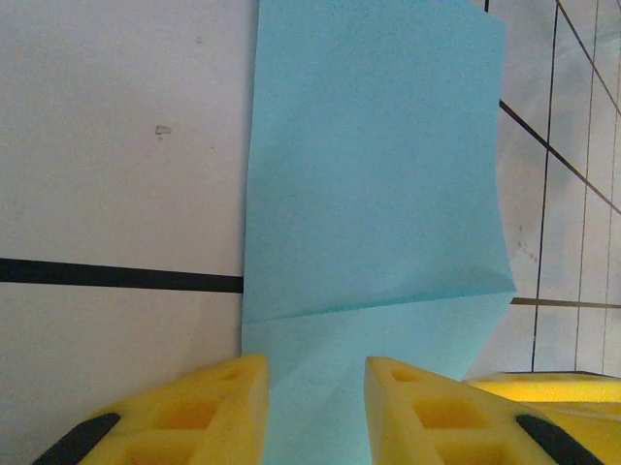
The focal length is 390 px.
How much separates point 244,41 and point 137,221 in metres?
0.051

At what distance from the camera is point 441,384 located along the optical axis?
0.247 feet

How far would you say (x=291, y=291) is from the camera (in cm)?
10.5

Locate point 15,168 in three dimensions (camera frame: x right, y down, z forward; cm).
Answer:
(-5.0, -1.1, 6.4)

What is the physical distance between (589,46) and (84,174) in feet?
1.275

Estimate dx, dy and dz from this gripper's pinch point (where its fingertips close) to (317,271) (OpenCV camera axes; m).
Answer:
(0.001, -0.023, 0.018)

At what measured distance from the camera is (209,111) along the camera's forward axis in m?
0.088

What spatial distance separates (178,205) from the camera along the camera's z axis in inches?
3.29

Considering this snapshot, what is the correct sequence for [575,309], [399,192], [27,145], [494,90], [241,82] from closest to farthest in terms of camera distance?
[27,145] < [241,82] < [399,192] < [494,90] < [575,309]

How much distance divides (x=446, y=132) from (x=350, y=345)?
97 mm

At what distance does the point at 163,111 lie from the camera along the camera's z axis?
0.265 ft

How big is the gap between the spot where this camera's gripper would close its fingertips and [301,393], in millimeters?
19

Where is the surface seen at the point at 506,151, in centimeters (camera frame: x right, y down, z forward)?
(10.5, -4.4, 20.2)

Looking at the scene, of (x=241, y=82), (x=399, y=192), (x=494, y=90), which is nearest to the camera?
(x=241, y=82)

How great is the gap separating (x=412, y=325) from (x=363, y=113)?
0.260ft

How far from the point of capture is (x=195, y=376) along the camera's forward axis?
0.080m

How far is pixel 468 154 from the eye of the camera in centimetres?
17.3

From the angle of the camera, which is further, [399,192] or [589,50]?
[589,50]

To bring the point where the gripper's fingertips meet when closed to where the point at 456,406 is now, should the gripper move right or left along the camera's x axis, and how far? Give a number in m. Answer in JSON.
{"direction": "right", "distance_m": 0.026}

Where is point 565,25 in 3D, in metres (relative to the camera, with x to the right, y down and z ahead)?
(0.180, -0.147, 0.267)

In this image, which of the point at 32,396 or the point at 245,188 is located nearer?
the point at 32,396

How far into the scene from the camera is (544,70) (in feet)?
0.785

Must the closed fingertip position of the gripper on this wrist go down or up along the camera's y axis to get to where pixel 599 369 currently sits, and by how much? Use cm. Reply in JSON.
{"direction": "down", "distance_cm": 9.3}

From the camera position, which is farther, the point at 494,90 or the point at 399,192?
the point at 494,90

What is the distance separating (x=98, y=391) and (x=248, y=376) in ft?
0.095

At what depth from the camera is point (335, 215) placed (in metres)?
0.116

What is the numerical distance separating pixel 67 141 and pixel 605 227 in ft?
1.451
